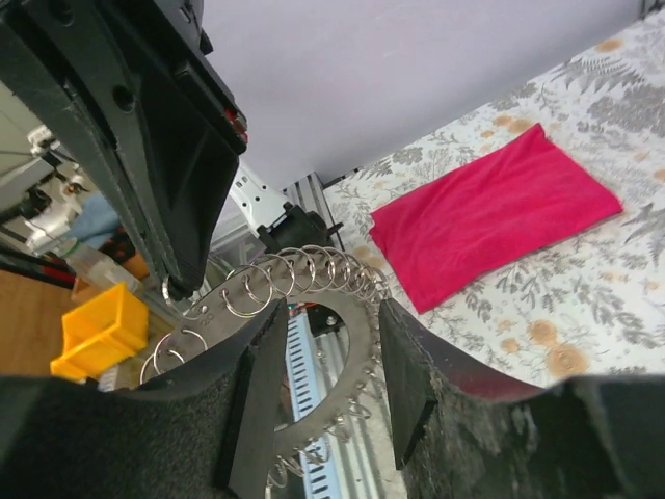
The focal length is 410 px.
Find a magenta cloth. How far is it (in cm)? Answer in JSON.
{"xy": [523, 198], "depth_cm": 56.3}
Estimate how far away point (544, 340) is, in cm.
44.5
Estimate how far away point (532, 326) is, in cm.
46.1
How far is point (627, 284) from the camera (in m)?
0.445
